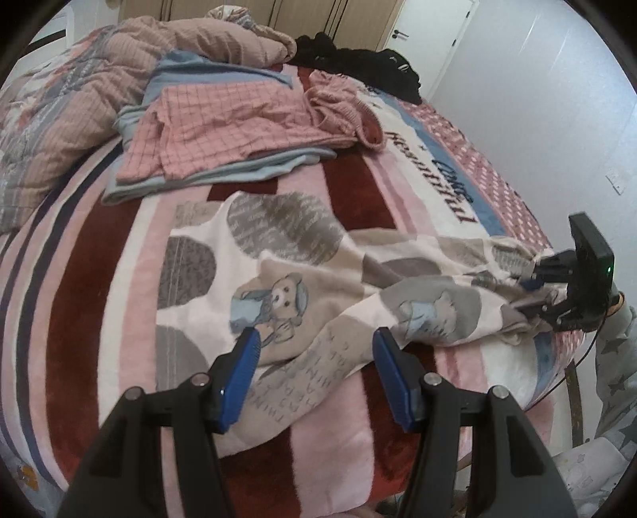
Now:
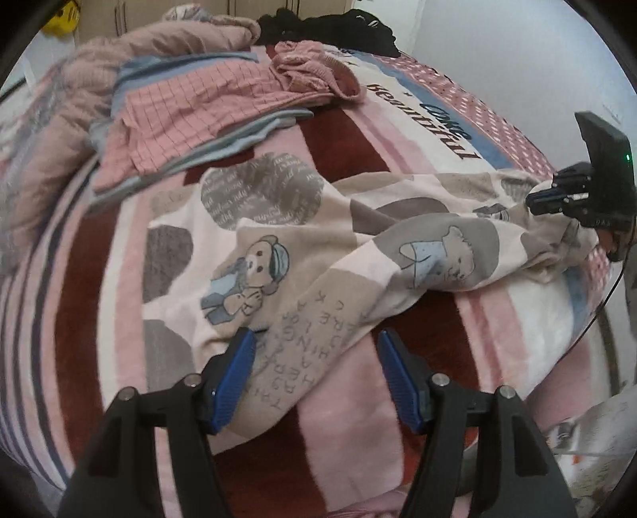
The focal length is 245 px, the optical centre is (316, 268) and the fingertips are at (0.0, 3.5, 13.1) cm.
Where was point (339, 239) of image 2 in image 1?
[351, 288]
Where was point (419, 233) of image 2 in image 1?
[417, 293]
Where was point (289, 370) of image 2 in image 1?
[296, 393]
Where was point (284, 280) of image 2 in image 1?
[303, 316]
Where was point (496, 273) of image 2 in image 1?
[473, 335]
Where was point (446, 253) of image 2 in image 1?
[436, 314]
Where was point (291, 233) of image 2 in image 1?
[312, 275]
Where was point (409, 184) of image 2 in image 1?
[412, 244]
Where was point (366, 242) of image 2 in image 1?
[372, 294]
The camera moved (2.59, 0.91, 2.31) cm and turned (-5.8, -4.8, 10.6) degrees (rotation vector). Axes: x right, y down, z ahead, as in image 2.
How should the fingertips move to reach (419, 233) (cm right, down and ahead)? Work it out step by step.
Same point in image 1: (417, 293)
Lens distortion: too large to triangulate
Depth ≈ 14.5 cm
Right of the camera ≈ 6.5 cm
Down from the camera ≈ -2.2 cm
From the fingertips = (right, down, depth) − fingertips = (6.5, -2.2, 14.5) − (0.0, 3.5, 13.1) = (6.5, -5.7, 1.4) cm
Is that point where the fingertips would close? no
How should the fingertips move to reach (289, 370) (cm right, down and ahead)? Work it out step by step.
Same point in image 1: (296, 393)
Lens distortion: small
With the camera's turn undone = (296, 393) rotated by (5.8, 4.8, -10.6) degrees = (337, 363)
Disparity in x = 337 − 289 = 48 px
Pixels from centre = 337 − 316 = 21 px
Depth = (focal length × move right − pixels from centre × move ahead) ÷ disparity = (245 × 2.59 − 21 × 2.31) ÷ 48 = (634.55 − 48.51) ÷ 48 = 586.04 ÷ 48 = 12.2 cm
Right of the camera ≈ -1.4 cm
Down from the camera ≈ 5.5 cm
From the fingertips = (right, down, depth) − fingertips = (-1.4, 5.5, 12.2) − (0.0, 3.5, 13.1) = (-1.4, 2.0, -0.9) cm
Is that point where the fingertips would close? maybe
